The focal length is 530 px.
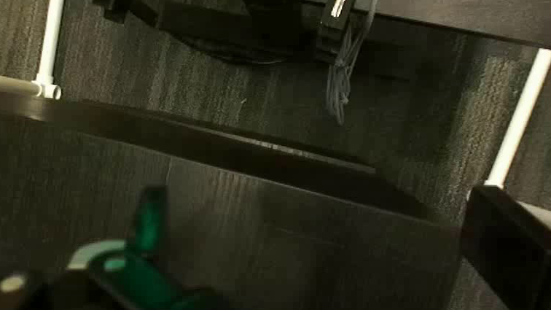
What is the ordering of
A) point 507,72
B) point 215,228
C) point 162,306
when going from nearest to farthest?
point 162,306
point 215,228
point 507,72

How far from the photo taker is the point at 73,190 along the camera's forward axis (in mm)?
404

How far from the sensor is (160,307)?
91 millimetres

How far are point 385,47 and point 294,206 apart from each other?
985 millimetres

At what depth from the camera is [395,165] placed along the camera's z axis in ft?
4.282

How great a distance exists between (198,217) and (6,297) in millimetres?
300

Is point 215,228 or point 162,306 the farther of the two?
point 215,228

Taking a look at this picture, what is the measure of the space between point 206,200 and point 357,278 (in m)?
0.121

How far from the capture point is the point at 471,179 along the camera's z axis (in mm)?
1289

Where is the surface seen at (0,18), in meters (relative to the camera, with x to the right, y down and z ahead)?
(-0.743, -0.369, 1.414)

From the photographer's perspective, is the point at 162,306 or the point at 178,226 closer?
the point at 162,306

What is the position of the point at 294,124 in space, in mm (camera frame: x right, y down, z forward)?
(46, -74, 1326)

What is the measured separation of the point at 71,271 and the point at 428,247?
12.15 inches

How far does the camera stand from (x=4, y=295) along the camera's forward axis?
0.306 feet

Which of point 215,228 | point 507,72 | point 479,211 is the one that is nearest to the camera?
point 479,211

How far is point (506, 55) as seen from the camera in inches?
49.87

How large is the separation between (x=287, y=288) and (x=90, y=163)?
0.585ft

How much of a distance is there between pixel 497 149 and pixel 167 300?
4.218 ft

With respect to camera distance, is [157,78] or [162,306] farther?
[157,78]

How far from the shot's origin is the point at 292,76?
132.4 cm

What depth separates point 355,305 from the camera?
381mm

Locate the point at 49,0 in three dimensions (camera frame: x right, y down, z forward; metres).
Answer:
(-0.599, -0.409, 1.398)

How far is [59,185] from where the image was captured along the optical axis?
1.332 ft
